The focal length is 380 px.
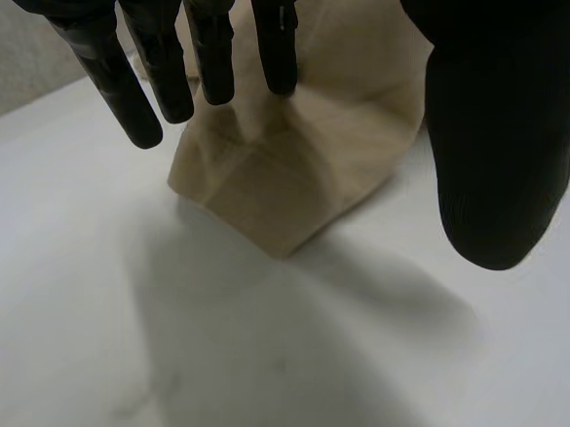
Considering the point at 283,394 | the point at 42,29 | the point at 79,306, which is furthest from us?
the point at 42,29

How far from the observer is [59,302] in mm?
190

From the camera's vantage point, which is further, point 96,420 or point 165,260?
point 165,260

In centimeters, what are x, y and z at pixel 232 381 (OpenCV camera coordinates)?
(-1.9, 6.0, 13.6)

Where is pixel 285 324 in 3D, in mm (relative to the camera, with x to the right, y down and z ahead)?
(0, 43, 149)

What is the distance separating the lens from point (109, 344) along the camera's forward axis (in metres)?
0.16

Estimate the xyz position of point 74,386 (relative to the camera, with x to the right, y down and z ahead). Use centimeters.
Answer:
(-8.3, 6.9, 15.0)

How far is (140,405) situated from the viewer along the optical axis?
137 millimetres

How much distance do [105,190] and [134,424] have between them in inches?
7.07

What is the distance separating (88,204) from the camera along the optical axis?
0.26m

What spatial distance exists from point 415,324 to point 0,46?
630 millimetres

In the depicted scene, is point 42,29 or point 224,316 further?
point 42,29

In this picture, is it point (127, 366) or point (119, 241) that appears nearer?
point (127, 366)

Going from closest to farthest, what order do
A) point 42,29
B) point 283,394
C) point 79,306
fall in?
point 283,394, point 79,306, point 42,29

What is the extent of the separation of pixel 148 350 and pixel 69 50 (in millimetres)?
557

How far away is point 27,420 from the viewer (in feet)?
0.47

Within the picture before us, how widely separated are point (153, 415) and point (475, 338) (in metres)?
0.12

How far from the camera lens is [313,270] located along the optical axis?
0.549 feet

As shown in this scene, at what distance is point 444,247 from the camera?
16.3 cm

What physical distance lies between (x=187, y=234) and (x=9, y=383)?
3.89 inches

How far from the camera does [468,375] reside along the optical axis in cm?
12.4

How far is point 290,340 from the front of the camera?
0.469 feet

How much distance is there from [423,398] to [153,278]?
5.05 inches
